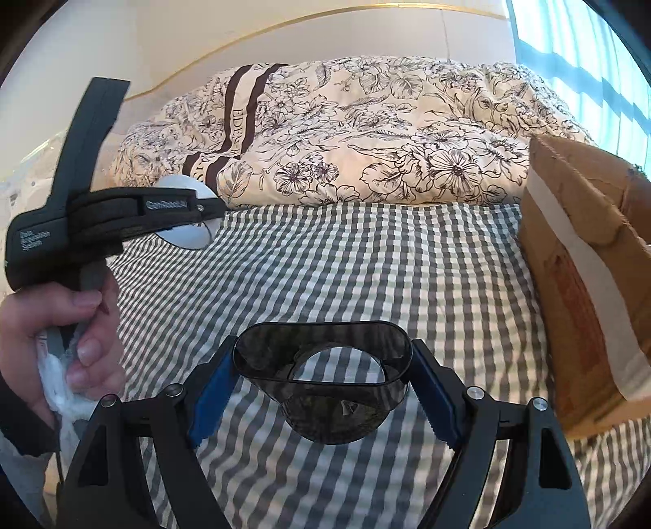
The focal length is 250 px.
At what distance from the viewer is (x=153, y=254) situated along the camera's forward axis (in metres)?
0.439

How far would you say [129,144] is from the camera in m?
0.607

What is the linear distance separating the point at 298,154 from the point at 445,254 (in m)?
0.328

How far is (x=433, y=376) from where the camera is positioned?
0.265 feet

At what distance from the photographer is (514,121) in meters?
0.313

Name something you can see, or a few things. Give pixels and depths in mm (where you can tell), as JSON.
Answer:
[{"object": "cardboard box", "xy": [586, 277]}, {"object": "checked cloth", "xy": [366, 260], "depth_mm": 308}, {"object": "dark see-through plastic cup", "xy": [321, 366]}]

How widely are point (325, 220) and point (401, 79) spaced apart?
0.455 metres

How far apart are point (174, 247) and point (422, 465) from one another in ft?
1.719

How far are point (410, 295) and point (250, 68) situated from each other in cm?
87.7

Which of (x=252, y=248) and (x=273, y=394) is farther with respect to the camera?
(x=252, y=248)

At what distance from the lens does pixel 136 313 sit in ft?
1.043

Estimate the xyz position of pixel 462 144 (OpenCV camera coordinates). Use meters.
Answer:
(0.229, -0.214, 0.333)

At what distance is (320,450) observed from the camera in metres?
0.156

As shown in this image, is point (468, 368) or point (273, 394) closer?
point (273, 394)

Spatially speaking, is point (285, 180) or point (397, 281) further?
point (285, 180)

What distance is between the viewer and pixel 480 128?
13.76 inches

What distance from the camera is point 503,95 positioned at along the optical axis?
336 mm

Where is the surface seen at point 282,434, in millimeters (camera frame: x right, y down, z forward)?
(-34, 128, 169)
